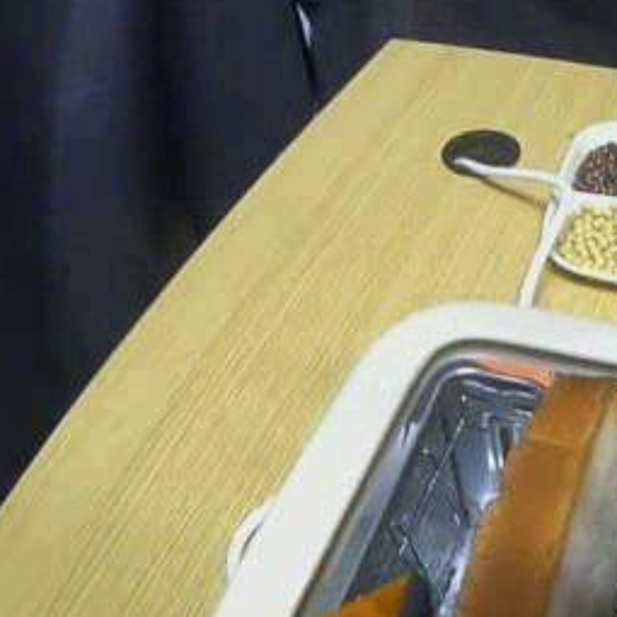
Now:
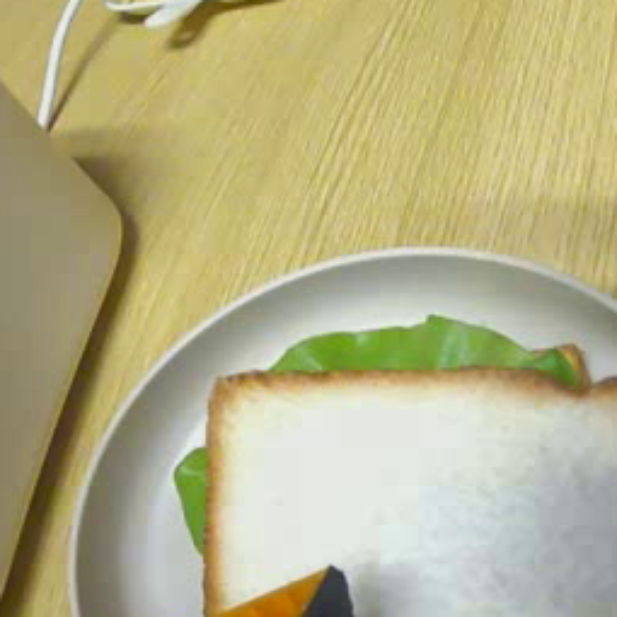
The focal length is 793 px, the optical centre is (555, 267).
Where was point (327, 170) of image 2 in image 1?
out of view
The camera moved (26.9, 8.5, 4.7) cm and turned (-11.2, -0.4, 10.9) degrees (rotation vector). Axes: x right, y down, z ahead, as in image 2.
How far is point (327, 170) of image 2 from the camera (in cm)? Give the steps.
Match in image 1: out of view, so can't triangulate
Depth by eye ≈ 32.1 cm
